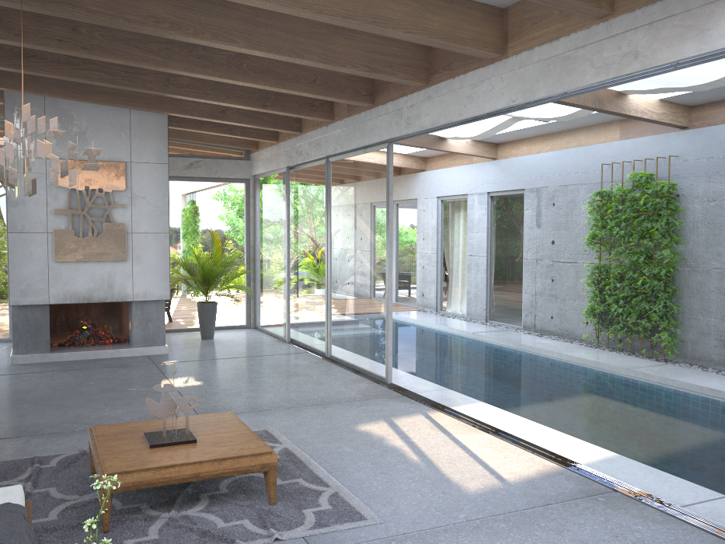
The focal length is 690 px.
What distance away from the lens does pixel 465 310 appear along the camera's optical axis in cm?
1397

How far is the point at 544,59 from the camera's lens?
5.10 meters

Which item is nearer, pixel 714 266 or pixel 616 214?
pixel 714 266

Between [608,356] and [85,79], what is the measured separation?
7.52 metres

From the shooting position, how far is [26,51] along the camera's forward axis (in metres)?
7.21

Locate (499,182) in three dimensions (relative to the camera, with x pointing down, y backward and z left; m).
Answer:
(-1.65, -12.72, -2.52)

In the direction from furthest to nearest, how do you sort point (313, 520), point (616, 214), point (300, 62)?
point (616, 214) → point (300, 62) → point (313, 520)

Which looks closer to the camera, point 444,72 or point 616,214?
point 444,72

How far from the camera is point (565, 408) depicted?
7.05 metres

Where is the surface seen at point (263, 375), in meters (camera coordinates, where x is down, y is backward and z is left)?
(1.25, -8.29, 1.20)

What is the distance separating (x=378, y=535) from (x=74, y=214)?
688 centimetres

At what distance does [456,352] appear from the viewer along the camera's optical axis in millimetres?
10327

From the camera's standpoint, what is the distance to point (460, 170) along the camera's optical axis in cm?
1388

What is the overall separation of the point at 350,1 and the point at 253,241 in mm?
7747

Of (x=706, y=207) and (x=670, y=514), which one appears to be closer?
(x=670, y=514)

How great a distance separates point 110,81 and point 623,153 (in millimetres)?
7004

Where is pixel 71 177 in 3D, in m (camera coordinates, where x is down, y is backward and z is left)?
(-0.56, -4.05, 1.72)

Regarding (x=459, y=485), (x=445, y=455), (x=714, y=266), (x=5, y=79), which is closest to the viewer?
(x=459, y=485)

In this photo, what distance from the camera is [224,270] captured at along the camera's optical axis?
34.3 feet

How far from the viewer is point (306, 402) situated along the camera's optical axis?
701cm

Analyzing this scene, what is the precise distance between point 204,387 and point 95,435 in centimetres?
303

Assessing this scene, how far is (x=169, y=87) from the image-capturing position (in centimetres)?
785

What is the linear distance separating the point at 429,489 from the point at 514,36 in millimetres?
3471
